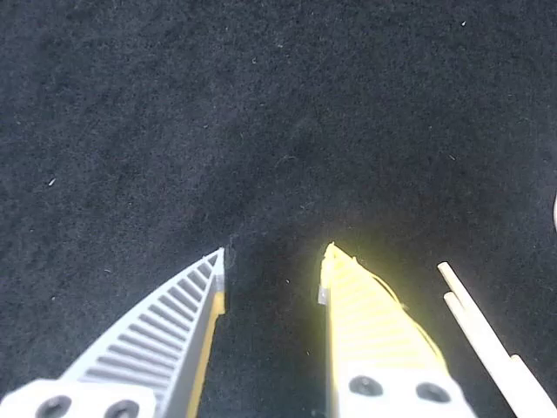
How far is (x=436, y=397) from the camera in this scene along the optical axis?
75 millimetres

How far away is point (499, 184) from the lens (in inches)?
6.86

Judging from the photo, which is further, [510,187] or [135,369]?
[510,187]

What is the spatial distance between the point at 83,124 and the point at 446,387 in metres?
0.147

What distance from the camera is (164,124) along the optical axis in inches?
6.23

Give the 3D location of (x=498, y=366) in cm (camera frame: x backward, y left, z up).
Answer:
(-16.5, -9.5, -6.8)

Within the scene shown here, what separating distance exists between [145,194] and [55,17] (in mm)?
79

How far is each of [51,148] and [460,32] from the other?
18.1 centimetres

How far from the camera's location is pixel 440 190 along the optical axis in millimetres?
171

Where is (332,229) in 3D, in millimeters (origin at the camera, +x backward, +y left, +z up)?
(-163, -26, -11)

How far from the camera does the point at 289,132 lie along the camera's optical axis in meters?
0.165

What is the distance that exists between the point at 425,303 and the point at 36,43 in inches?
7.39

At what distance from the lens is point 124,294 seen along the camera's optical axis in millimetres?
150

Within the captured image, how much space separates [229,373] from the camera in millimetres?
152

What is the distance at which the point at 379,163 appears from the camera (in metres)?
0.168

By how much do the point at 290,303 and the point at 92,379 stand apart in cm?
9.2

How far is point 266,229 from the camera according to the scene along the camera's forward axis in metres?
0.159

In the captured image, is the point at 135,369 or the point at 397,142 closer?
the point at 135,369

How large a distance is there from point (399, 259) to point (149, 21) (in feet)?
0.465

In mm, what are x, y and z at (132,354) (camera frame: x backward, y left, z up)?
(-83, 28, -31)
